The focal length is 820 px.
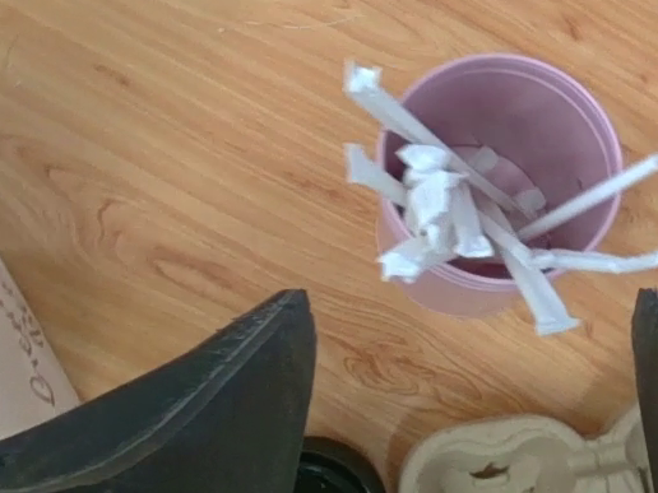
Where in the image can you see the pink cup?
[495, 194]

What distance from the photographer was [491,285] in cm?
34.6

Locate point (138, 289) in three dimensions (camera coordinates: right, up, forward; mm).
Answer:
(-107, -25, 504)

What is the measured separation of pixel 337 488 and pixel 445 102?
19.3cm

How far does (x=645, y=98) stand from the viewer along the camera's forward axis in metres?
0.506

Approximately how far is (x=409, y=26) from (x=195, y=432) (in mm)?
465

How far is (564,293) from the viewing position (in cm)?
48.9

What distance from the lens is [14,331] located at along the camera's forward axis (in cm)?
45.4

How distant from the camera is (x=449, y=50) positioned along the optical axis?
519 millimetres

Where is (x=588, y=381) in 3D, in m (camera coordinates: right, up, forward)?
(0.156, -0.082, 0.480)

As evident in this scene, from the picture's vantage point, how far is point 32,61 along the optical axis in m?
0.531

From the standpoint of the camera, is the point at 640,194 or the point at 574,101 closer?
the point at 574,101

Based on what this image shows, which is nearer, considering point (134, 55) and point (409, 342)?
point (409, 342)

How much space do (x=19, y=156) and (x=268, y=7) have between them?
0.567 ft

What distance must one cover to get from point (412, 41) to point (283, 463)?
0.431 meters

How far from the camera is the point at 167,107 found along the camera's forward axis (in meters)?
0.522

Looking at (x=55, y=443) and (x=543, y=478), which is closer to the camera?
(x=55, y=443)

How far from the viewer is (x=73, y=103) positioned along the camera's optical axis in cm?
52.5
